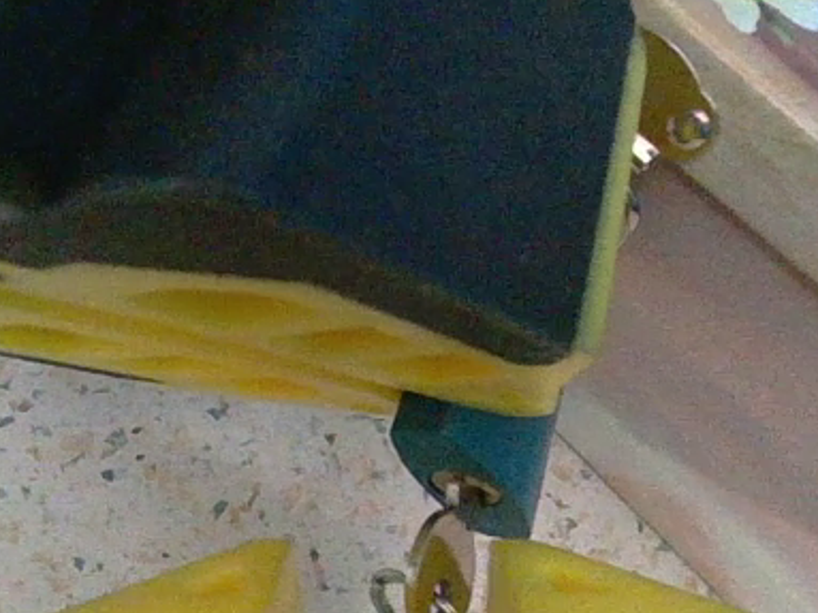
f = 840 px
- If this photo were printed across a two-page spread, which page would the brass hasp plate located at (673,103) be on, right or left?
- right
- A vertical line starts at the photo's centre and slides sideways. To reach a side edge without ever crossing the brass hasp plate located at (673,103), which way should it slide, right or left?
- left
